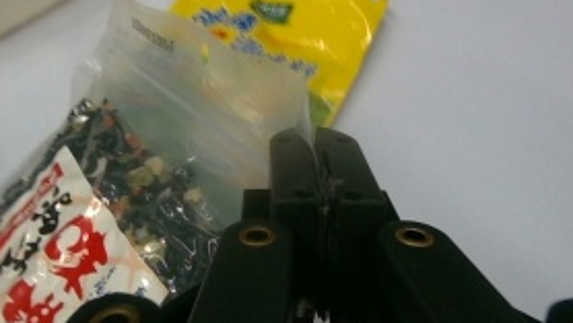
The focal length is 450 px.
| range to the yellow-green spouted pouch near column 293, row 13 | 12.3 in |
| depth at the surface at column 508, row 272 | 9.4 in |
| the surface at column 503, row 245-to-surface at column 460, row 66 depth gap | 2.4 in |
| the surface at column 503, row 245 to the yellow-green spouted pouch near column 293, row 13 dist | 7.8 in |
| depth to the surface at column 316, row 200 | 3.1 in |
| camera-to-surface at column 380, row 79 distance | 11.9 in |
| real distance the surface at column 491, row 15 to the surface at column 470, row 140 | 4.5 in |
